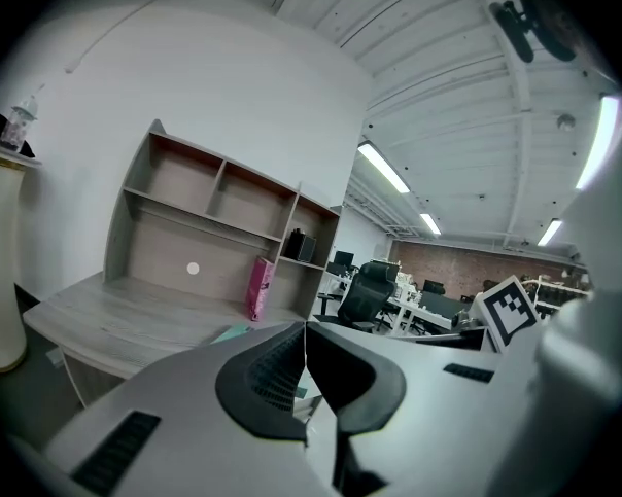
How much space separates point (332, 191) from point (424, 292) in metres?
2.04

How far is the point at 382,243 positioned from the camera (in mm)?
5144

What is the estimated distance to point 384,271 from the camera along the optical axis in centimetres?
144.3

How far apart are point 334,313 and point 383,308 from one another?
1.04 metres

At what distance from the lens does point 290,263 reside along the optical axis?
2.598 ft

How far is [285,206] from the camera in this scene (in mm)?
688

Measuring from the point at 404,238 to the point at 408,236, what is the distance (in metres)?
0.16

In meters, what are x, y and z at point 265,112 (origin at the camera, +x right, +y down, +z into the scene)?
(-0.217, -0.670, 0.602)

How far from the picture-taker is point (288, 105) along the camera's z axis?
2.154 feet

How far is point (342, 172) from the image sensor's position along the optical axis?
900mm

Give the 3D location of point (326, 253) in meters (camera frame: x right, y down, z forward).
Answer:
(0.078, 0.025, 0.762)

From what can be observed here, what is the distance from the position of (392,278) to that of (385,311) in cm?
95.3

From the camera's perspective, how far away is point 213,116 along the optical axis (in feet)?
1.60

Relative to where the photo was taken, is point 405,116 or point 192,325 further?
point 405,116

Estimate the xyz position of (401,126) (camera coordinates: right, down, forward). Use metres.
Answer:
(1.163, -1.555, 1.536)

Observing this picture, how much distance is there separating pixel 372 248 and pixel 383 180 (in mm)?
2564

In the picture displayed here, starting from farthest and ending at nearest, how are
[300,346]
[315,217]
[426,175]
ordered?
[426,175] → [315,217] → [300,346]

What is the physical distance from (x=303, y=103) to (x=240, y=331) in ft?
3.70

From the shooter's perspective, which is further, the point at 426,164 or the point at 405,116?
the point at 426,164

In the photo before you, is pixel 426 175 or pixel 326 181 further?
pixel 426 175

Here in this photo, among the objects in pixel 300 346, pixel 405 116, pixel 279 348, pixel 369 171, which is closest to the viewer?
pixel 279 348

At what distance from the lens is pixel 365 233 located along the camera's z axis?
15.411 feet

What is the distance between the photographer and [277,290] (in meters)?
0.77
